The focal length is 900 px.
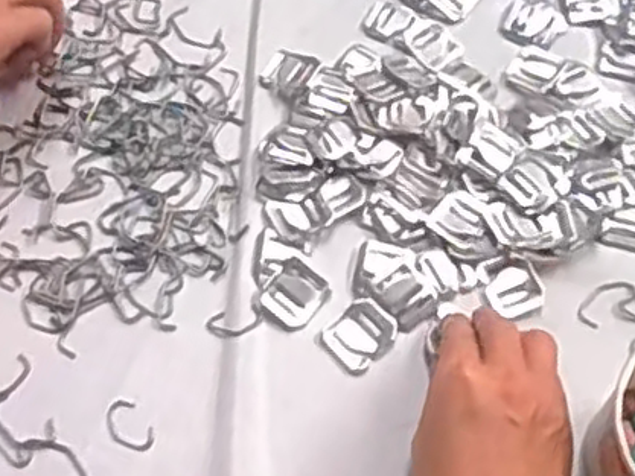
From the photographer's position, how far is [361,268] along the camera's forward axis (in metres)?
0.504

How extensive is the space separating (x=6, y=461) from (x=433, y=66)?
341 millimetres

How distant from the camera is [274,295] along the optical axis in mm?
491

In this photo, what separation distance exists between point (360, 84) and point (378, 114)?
2.8 cm

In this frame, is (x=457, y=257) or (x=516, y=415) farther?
(x=457, y=257)

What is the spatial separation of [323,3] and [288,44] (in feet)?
0.151

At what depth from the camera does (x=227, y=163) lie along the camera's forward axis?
1.747ft

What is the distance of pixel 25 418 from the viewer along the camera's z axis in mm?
458

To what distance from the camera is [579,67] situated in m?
0.582

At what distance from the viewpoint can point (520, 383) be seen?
0.411 meters

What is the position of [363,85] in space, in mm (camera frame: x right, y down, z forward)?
(29, -96, 556)

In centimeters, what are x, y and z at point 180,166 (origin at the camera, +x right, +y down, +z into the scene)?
(-8.1, -4.3, 52.9)

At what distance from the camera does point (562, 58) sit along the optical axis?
1.922 feet

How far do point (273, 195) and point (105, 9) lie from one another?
18.2 centimetres

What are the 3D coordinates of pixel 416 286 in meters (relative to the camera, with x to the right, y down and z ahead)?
(0.055, 0.026, 0.499)

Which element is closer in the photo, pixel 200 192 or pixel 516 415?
pixel 516 415

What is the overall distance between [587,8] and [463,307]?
9.75 inches

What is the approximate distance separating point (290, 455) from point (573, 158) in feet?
0.799

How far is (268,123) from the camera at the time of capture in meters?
0.547

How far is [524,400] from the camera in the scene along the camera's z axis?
16.02 inches
